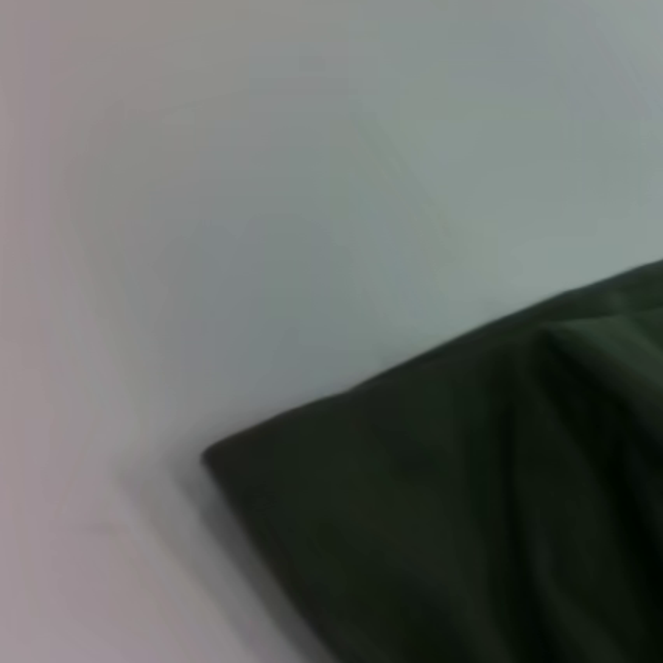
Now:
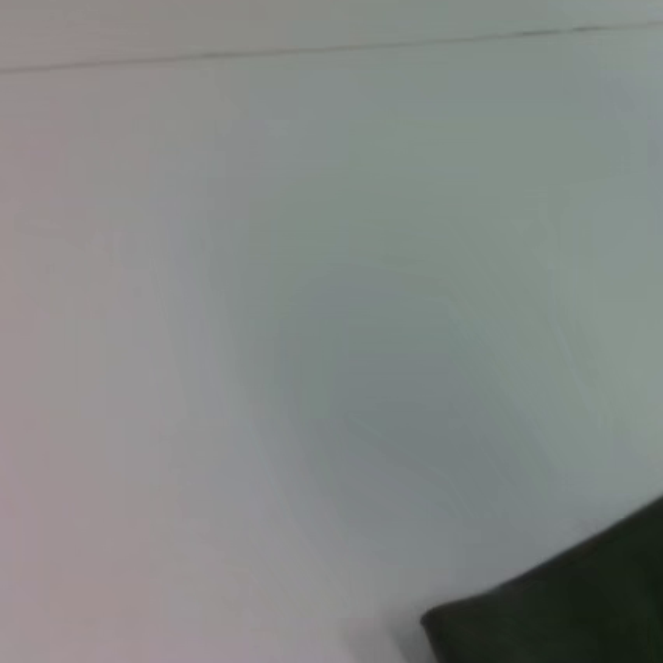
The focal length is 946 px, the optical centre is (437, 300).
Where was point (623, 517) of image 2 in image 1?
[423, 355]
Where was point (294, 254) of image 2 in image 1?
[86, 75]
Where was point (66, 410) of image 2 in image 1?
out of view
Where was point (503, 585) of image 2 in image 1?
[293, 416]
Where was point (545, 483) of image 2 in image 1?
[347, 320]
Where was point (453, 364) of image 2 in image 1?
[259, 201]
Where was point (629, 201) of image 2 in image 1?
[459, 51]
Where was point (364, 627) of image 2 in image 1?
[141, 454]
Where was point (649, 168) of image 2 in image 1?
[483, 20]
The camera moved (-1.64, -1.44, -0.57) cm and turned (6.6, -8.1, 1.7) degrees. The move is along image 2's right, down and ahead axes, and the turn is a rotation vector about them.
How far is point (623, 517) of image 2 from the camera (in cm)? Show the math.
In image 1: (423, 355)
Lens distortion: small
With the camera's turn undone = (423, 355) rotated by (-6.6, 8.1, -1.7) degrees = (562, 465)
Parallax in x = 562 - 623 = -61 px
Pixels from centre = 562 - 437 = 125 px
Depth = (focal length × move right - pixels from centre × move ahead) / parallax = (946 × (-1.64) - 125 × (-0.57)) / (-61) = (-1551.44 - (-71.25)) / (-61) = -1480.19 / (-61) = 24.3 cm
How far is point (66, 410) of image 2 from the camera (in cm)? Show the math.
In image 1: out of view, so can't triangulate
Estimated depth ≈ 22.6 cm
